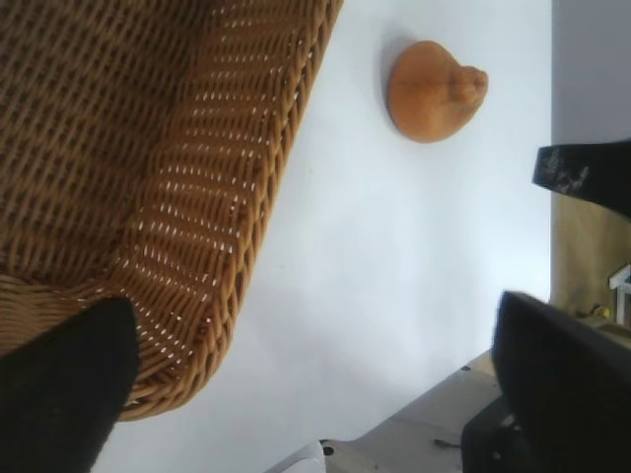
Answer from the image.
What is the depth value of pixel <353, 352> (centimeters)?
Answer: Looks like 44 cm.
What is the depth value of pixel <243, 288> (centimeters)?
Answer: Looks like 23 cm.
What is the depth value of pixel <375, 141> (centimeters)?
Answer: Looks like 43 cm.
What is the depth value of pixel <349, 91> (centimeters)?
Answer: Looks like 40 cm.
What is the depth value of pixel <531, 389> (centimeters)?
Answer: Looks like 11 cm.
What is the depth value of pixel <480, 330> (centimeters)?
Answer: Looks like 60 cm.
